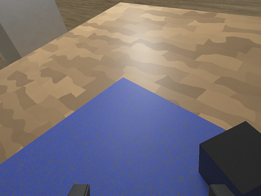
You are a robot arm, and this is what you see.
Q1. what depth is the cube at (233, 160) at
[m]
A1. Roughly 0.142m.

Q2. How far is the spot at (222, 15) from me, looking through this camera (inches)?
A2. Roughly 15.5in.

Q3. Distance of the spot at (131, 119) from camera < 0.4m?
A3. Yes.

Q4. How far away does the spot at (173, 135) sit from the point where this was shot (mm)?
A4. Roughly 217mm.

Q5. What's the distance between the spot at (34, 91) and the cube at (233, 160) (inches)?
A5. Roughly 11.5in.

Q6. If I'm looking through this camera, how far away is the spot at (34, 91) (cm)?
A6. Roughly 32.9cm.

